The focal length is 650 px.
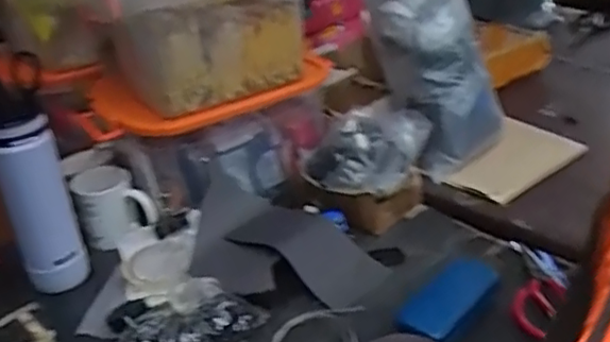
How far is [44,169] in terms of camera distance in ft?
2.640

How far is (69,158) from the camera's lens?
40.16 inches

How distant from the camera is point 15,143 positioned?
76.2 centimetres

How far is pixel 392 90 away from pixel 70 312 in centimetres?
60.1

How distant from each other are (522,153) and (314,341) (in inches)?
20.65

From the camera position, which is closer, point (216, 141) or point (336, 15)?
point (216, 141)

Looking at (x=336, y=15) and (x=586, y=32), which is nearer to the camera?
(x=336, y=15)

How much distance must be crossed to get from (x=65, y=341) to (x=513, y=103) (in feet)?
2.670

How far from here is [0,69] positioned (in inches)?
41.81

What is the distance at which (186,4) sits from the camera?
0.822 m

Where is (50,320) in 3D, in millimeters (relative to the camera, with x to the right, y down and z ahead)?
(-328, 192, 830)

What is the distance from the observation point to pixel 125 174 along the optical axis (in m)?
0.916

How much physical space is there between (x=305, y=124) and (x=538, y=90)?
49.2 cm

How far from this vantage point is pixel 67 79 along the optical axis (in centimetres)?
100.8

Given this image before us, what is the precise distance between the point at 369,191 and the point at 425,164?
0.159m

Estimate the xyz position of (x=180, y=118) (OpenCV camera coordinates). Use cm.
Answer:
(-16.6, -7.0, 85.7)

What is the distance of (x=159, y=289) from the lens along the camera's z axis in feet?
2.630

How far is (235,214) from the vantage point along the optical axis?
906 mm

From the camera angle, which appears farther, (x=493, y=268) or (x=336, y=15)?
(x=336, y=15)

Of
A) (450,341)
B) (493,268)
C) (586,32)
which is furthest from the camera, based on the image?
(586,32)

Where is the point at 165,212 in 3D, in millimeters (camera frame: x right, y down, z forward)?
(-195, 58, 898)

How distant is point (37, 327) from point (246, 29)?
46.0 centimetres

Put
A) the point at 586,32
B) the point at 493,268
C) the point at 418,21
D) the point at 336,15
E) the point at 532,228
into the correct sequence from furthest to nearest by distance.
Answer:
the point at 586,32, the point at 336,15, the point at 418,21, the point at 532,228, the point at 493,268
